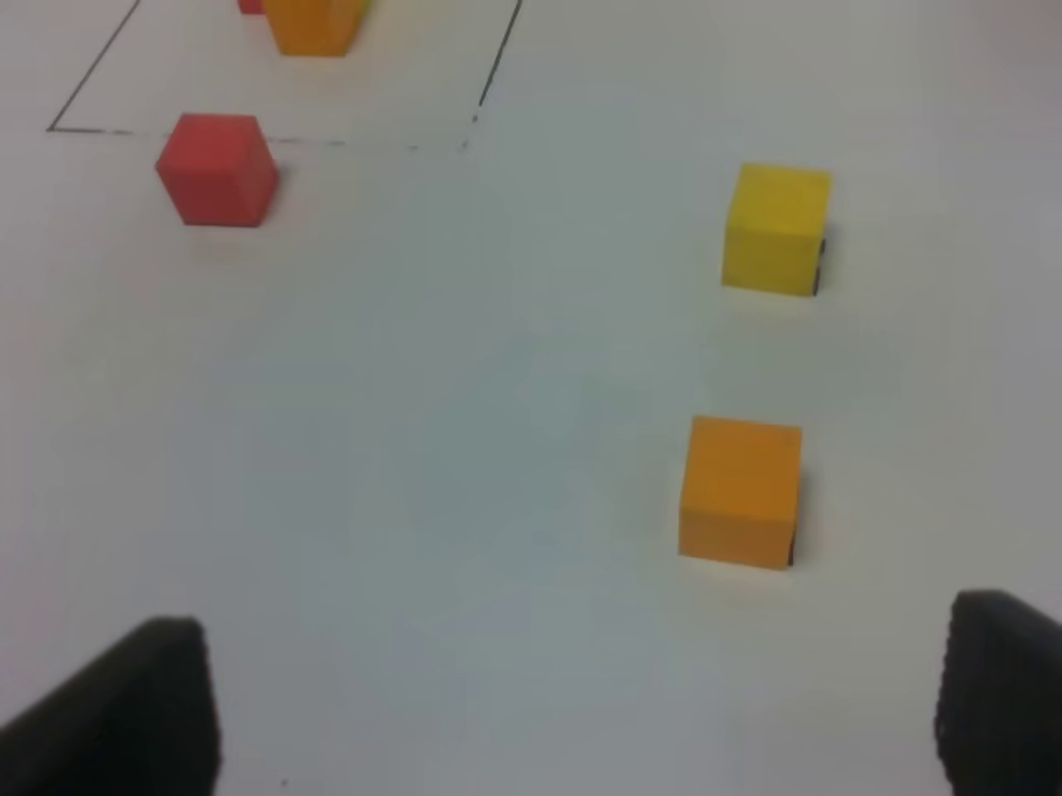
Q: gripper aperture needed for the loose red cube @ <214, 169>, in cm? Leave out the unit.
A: 6.1
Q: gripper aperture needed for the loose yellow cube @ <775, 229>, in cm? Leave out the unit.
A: 4.0
